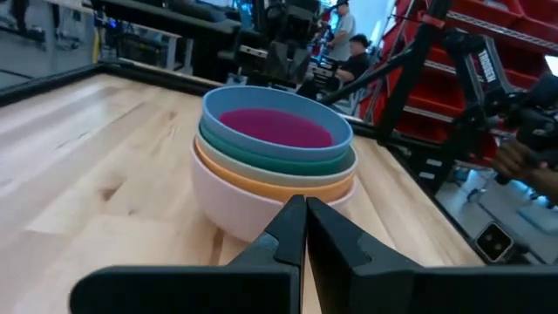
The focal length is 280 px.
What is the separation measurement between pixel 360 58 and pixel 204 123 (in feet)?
11.812

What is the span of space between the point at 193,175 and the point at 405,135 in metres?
0.707

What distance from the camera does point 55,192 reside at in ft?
0.988

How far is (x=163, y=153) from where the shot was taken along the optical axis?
428 millimetres

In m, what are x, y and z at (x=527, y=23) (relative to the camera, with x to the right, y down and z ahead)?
(1.720, -0.958, 1.958)

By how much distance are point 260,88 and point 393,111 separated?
52.7 centimetres

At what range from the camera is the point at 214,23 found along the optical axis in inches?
37.99

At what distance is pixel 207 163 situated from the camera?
0.822 feet

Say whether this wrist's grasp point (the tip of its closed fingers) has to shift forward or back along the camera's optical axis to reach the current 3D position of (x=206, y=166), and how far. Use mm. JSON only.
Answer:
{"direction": "forward", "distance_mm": 144}

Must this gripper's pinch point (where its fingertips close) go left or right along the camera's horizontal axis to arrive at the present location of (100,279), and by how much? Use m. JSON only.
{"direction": "left", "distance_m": 0.032}

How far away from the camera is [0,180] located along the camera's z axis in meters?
0.296

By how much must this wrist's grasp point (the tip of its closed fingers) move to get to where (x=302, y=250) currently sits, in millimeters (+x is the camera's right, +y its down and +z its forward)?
(-5, 2, -43)

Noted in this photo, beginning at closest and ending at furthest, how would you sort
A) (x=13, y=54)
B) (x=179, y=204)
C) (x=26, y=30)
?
(x=179, y=204) < (x=13, y=54) < (x=26, y=30)

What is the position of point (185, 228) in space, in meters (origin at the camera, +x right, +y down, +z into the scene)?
(-0.104, 0.074, 0.304)

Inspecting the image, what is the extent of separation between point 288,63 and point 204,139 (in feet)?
0.940

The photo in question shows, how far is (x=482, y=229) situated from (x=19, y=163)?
0.612m

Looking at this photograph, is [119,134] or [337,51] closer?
[119,134]

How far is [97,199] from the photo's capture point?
308mm

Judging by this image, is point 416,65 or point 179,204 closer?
point 179,204

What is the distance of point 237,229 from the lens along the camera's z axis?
26.5 centimetres

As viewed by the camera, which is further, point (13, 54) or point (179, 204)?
point (13, 54)

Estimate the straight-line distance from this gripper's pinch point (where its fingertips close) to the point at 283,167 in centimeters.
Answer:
12.7

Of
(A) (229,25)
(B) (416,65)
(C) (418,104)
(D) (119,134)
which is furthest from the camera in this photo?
(C) (418,104)

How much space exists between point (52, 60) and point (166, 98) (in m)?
2.867

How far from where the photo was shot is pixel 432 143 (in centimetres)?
81.9

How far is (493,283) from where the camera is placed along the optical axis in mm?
35

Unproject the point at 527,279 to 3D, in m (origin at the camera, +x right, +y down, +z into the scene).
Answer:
(0.031, 0.015, 0.035)
